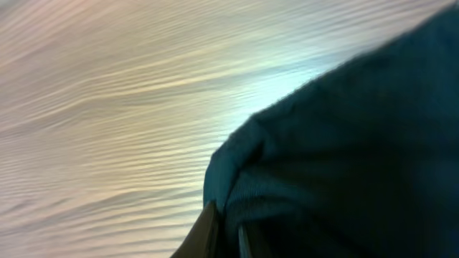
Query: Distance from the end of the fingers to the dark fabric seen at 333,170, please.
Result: 11.4 cm
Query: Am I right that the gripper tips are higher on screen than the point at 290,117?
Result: no
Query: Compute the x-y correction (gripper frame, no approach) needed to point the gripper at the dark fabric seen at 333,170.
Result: 8.0 cm to the right / 3.1 cm down
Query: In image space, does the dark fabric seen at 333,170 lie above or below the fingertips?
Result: above
